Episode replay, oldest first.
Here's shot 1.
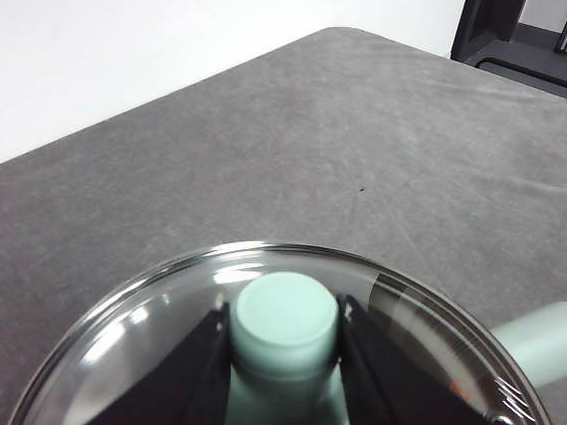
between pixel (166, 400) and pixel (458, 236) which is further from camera Pixel (458, 236).
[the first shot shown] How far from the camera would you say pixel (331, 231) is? About 41.4 cm.
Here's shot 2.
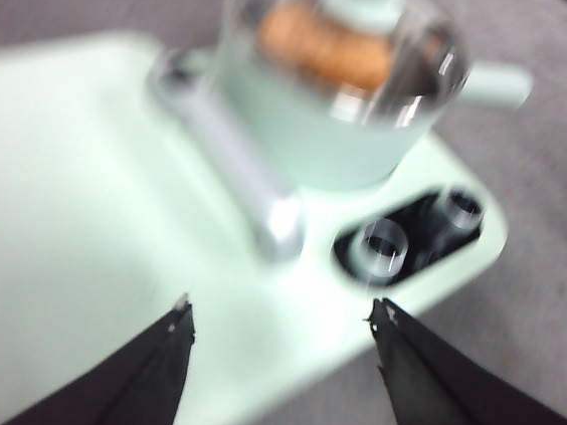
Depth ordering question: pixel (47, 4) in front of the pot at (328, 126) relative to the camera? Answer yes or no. No.
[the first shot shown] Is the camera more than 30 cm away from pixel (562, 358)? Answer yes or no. No.
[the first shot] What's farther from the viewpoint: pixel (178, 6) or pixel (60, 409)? Pixel (178, 6).
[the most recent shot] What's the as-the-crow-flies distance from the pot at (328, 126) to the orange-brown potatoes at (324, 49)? About 5.6 cm.
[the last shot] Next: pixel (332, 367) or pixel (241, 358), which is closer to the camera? Pixel (241, 358).
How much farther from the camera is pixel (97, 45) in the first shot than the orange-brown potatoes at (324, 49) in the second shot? 19.9 cm.
